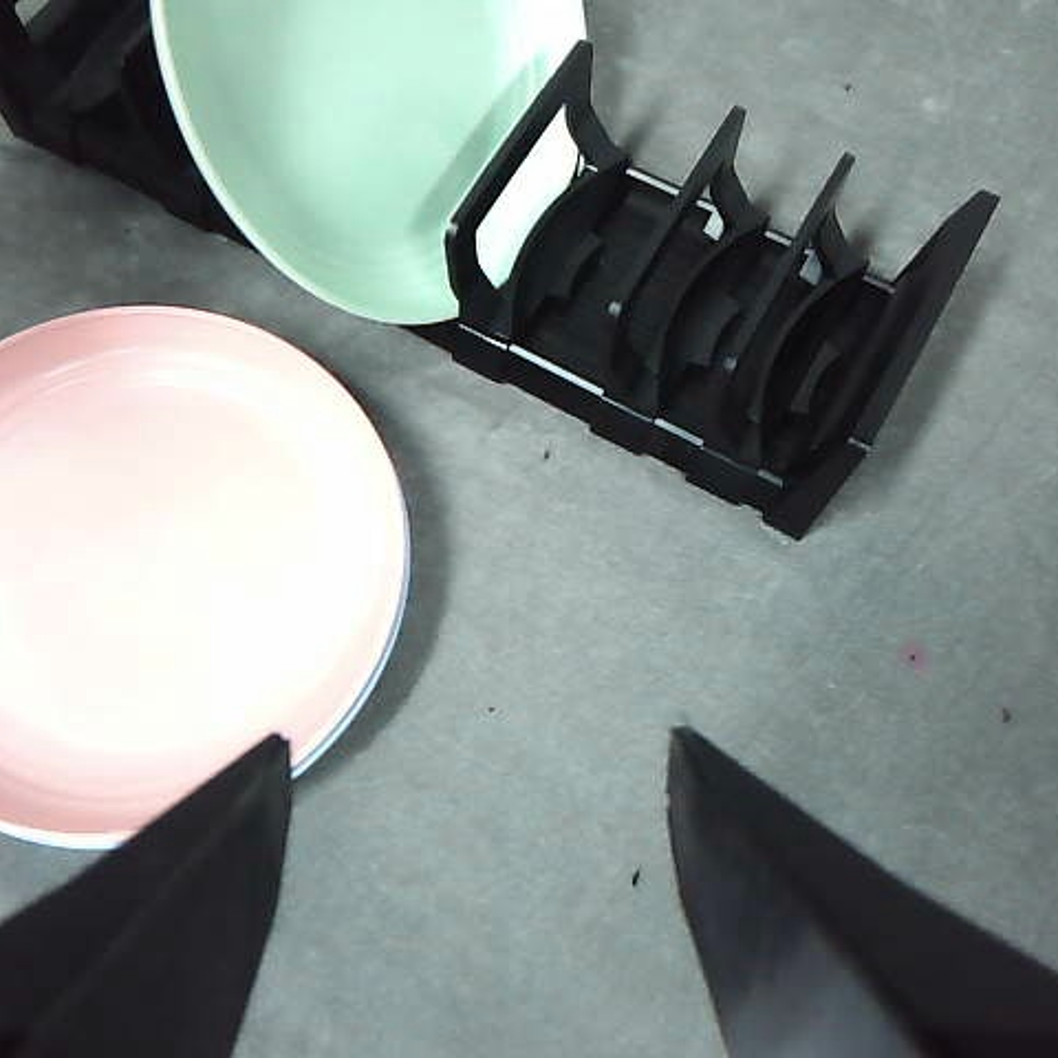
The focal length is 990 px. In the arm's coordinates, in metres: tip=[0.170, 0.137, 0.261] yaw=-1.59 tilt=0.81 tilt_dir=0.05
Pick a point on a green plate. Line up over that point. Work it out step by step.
Green plate: pixel (358, 133)
Going straight down, the gripper lands at: (524, 911)
Gap right in the image ≈ -0.058 m
Gap up in the image ≈ 0.276 m
Image right, in the arm's axes = (cos(yaw), sin(yaw)) = (cos(-1.59), sin(-1.59)) = (-0.019, -1.000)
Image up, in the arm's axes = (-sin(yaw), cos(yaw)) = (1.000, -0.019)
Move = gap right × image right + gap up × image up = -0.058 × (-0.019, -1.000) + 0.276 × (1.000, -0.019) = (0.277, 0.053) m
Target = tip + move = (0.170, 0.137) + (0.277, 0.053) = (0.447, 0.190) m
Length of the move = √(0.277² + 0.053²) = 0.282 m
Lined up already (within 0.02 m)? 0.282 ≥ 0.02, so no
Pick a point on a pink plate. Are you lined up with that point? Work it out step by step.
Pink plate: pixel (115, 563)
Going straight down, the gripper lands at: (524, 911)
Gap right in the image ≈ -0.154 m
Gap up in the image ≈ 0.124 m
Image right, in the arm's axes = (cos(yaw), sin(yaw)) = (cos(-1.59), sin(-1.59)) = (-0.019, -1.000)
Image up, in the arm's axes = (-sin(yaw), cos(yaw)) = (1.000, -0.019)
Move = gap right × image right + gap up × image up = -0.154 × (-0.019, -1.000) + 0.124 × (1.000, -0.019) = (0.127, 0.152) m
Target = tip + move = (0.170, 0.137) + (0.127, 0.152) = (0.297, 0.289) m
Length of the move = √(0.127² + 0.152²) = 0.198 m
Lined up (within 0.02 m)? 0.198 ≥ 0.02, so no
